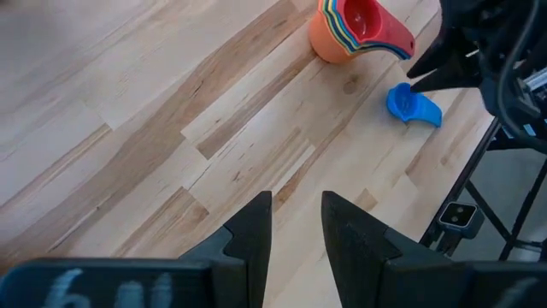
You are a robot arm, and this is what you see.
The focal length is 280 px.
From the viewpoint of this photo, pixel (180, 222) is 30.1 cm away.
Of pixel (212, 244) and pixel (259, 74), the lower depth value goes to pixel (212, 244).
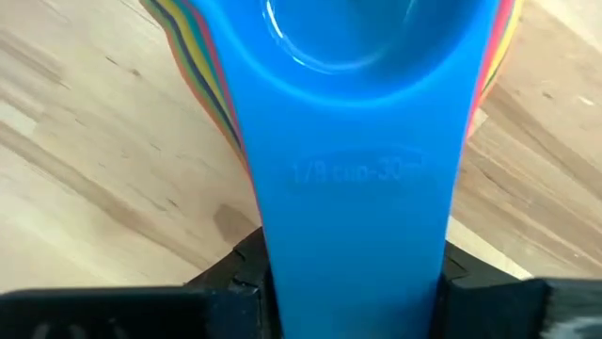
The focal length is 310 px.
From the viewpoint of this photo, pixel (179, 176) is 14.5 cm away.
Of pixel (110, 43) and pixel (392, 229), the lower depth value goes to pixel (392, 229).
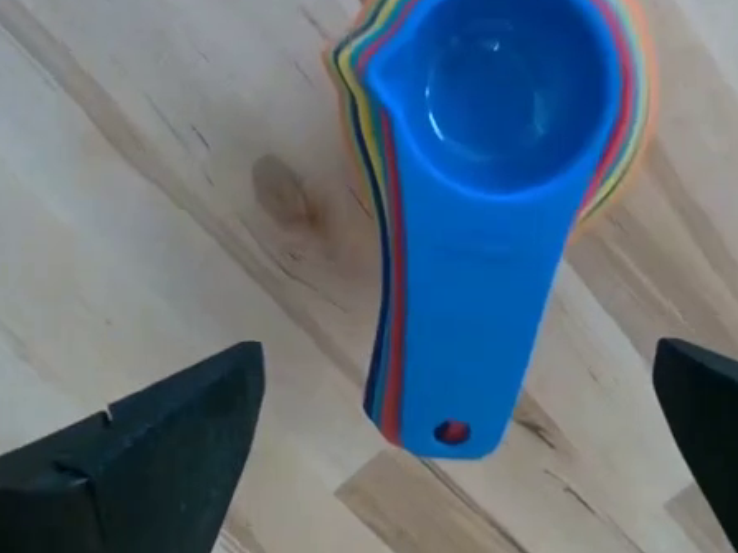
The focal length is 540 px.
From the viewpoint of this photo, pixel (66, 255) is 20.6 cm away.
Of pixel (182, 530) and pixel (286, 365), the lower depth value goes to pixel (182, 530).
